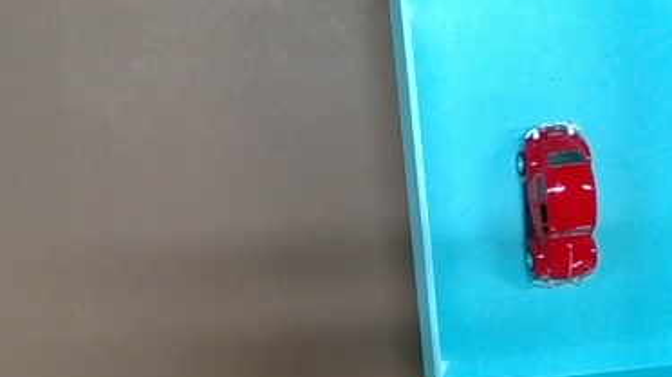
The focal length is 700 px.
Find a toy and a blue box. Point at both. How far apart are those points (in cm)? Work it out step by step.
Toy: at (553, 163), depth ≈ 47.0 cm
Blue box: at (665, 27), depth ≈ 48.5 cm
Difference in the image plane ≈ 12.9 cm
Depth difference = 48.5 - 47.0 = 1.5 cm
Distance = sqrt(difference in the image plane^2 + depth difference^2) = sqrt(12.9^2 + 1.5^2) = 13.0 cm
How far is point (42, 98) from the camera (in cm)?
50.9
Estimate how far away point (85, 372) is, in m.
0.541
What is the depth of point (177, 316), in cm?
53.1
